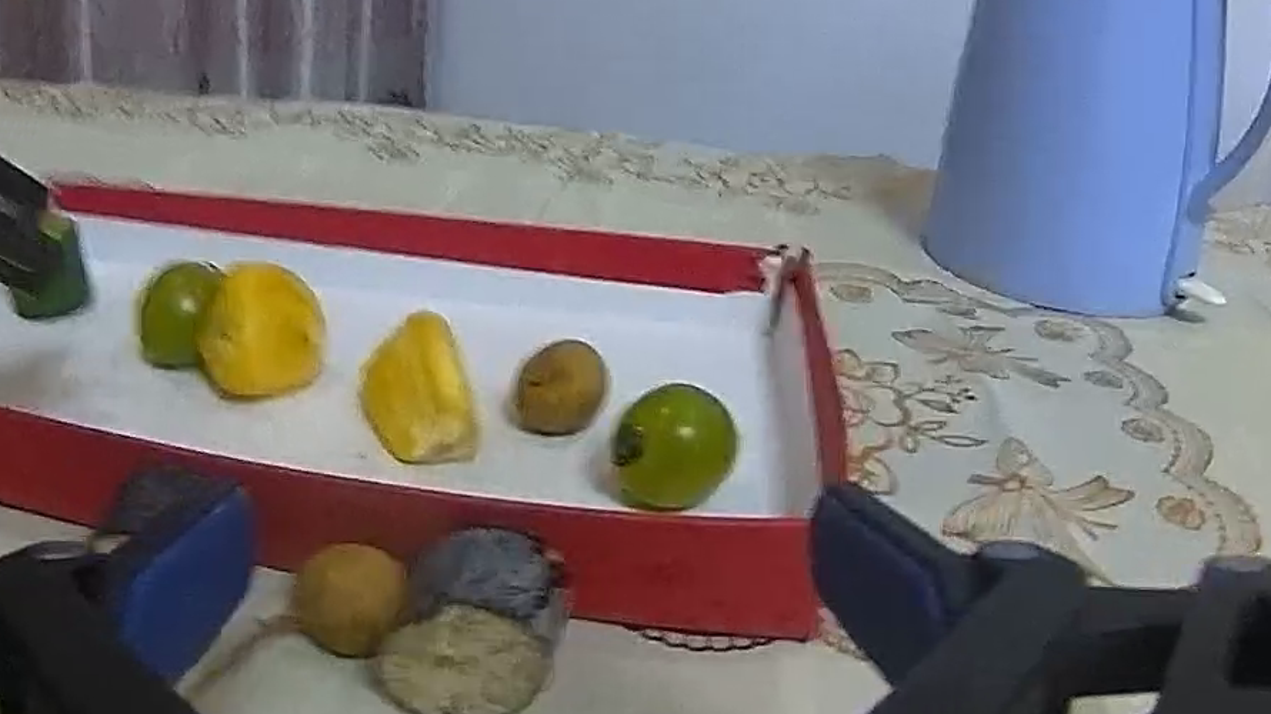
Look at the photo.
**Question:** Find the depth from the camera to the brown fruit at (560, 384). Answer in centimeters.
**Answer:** About 32.2cm from the camera.

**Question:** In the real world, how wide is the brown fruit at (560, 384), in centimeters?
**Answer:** roughly 2.8cm

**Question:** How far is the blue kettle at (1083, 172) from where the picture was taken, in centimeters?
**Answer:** I'd estimate 45.9cm.

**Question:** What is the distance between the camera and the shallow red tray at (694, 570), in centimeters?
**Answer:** Its depth is about 23.3cm.

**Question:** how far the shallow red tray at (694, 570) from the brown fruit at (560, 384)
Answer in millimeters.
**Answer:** Roughly 99mm in a straight line.

